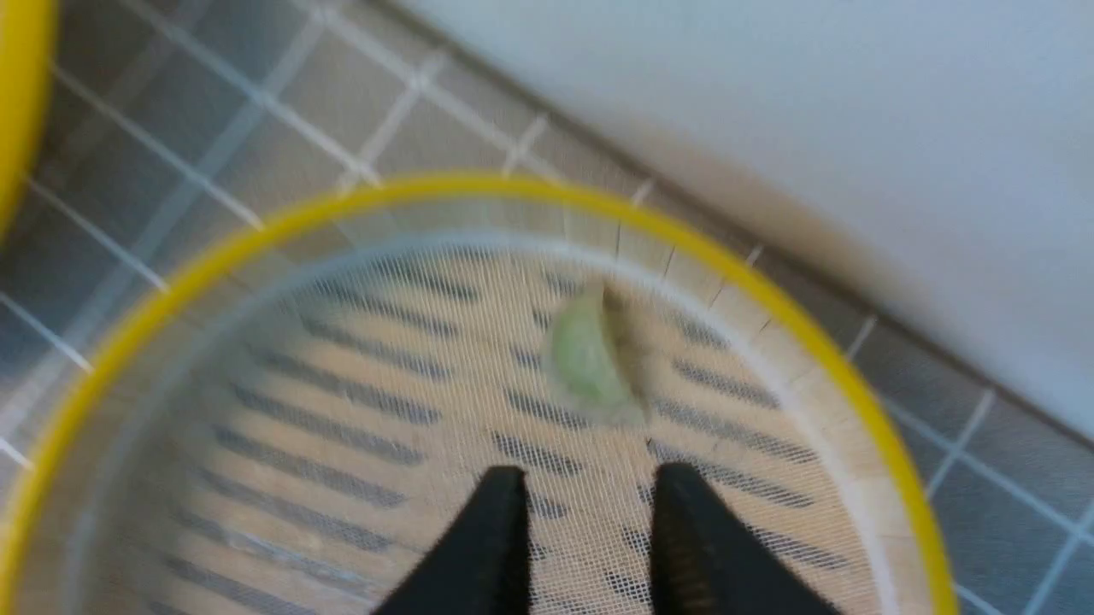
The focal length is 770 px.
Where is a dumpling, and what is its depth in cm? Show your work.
Location: (585, 359)
Endpoints: (568, 304), (607, 423)
Size in pixels = sqrt((607 - 568)^2 + (423 - 304)^2) = 125 px
Actual size: about 4.4 cm
Distance = focal length * actual size / size in pixels = 770 * 4.4 / 125 = 27.1 cm
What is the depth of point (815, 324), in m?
0.296
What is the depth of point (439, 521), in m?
0.263
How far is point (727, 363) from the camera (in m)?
0.261
